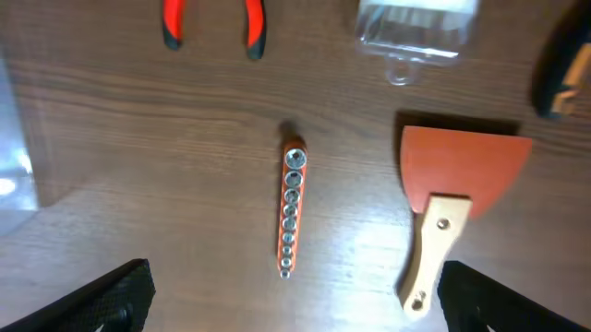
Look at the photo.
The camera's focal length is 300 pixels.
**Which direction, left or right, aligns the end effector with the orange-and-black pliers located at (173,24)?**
left

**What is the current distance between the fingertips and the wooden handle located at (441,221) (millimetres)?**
roughly 197 millimetres

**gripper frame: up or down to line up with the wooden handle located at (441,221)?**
down

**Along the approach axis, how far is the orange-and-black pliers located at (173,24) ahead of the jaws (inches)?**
roughly 5.9 inches

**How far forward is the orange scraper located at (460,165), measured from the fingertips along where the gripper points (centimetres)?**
roughly 13.8 centimetres

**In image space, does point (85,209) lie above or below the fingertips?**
above

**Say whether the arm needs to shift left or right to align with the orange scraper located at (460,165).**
right

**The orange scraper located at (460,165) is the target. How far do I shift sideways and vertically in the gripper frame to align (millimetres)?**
128 millimetres right; 25 millimetres down

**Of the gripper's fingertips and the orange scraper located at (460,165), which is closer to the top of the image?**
the orange scraper located at (460,165)

